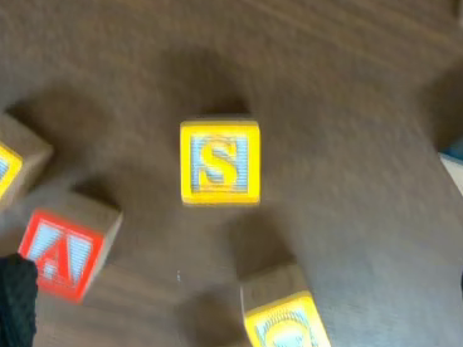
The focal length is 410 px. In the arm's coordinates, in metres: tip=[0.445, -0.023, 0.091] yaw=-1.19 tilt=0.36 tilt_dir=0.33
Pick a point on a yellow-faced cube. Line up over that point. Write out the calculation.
Yellow-faced cube: at (220, 142)
Going straight down, the gripper lands at: (231, 200)
Error right in the image ≈ -0.004 m
Error up in the image ≈ 0.023 m
Image right, in the arm's axes = (cos(yaw), sin(yaw)) = (cos(-1.19), sin(-1.19)) = (0.372, -0.928)
Image up, in the arm's axes = (-sin(yaw), cos(yaw)) = (0.928, 0.372)
Move = error right · image right + error up · image up = -0.004 · (0.372, -0.928) + 0.023 · (0.928, 0.372) = (0.020, 0.012) m
Goal = tip + move = (0.445, -0.023) + (0.020, 0.012) = (0.465, -0.011) m
Distance to move = √(0.020² + 0.012²) = 0.023 m
Lined up to begin with (within 0.02 m)? 0.023 ≥ 0.02, so no
